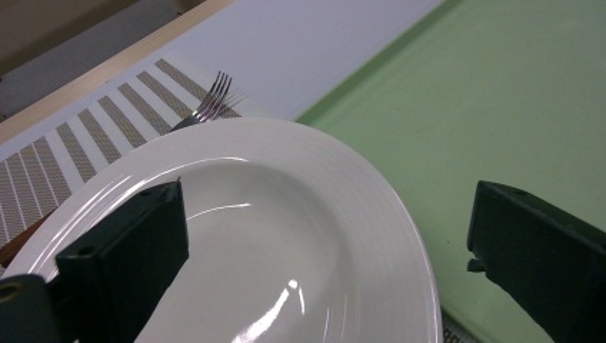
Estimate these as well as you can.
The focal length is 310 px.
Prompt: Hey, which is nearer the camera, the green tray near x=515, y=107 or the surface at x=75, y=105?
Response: the green tray near x=515, y=107

